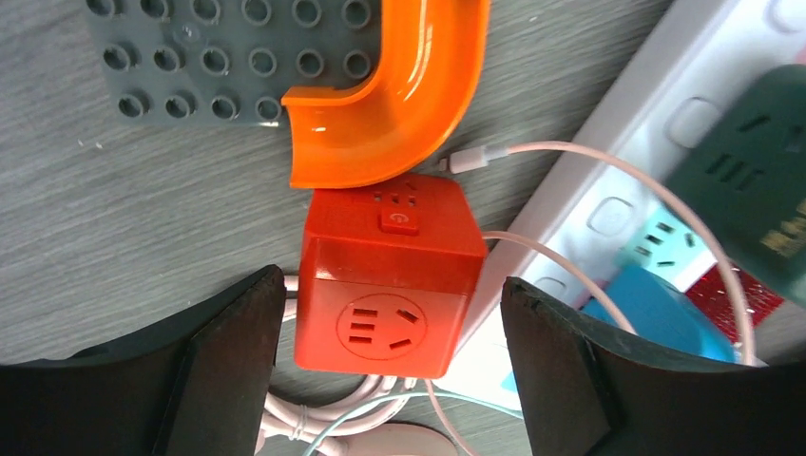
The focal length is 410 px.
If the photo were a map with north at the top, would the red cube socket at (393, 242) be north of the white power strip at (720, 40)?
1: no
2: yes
1

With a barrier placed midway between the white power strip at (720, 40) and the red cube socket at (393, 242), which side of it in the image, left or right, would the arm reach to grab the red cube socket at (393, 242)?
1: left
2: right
1

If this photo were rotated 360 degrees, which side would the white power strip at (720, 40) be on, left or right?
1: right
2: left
1

